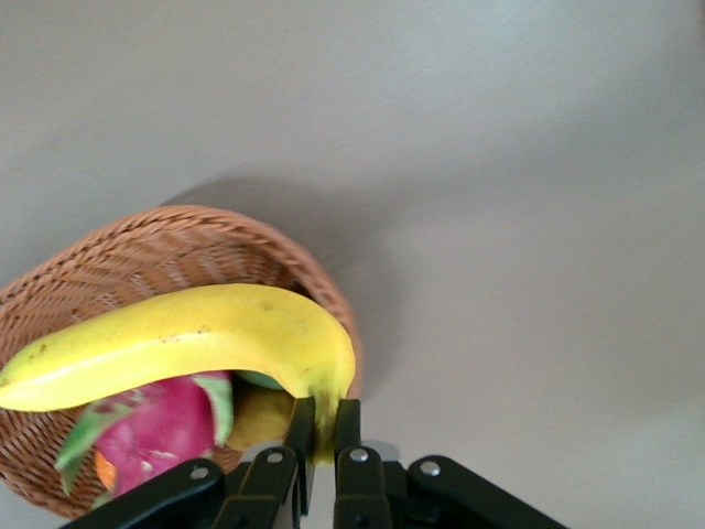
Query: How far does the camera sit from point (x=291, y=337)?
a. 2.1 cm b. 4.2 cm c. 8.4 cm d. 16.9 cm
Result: d
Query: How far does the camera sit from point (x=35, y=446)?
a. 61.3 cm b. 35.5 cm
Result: b
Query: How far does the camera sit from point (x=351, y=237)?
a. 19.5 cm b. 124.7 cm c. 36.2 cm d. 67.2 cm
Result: c
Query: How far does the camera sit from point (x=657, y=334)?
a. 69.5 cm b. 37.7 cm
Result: b
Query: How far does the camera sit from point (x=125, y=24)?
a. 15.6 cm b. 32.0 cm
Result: b
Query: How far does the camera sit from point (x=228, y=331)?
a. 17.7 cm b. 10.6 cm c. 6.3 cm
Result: a
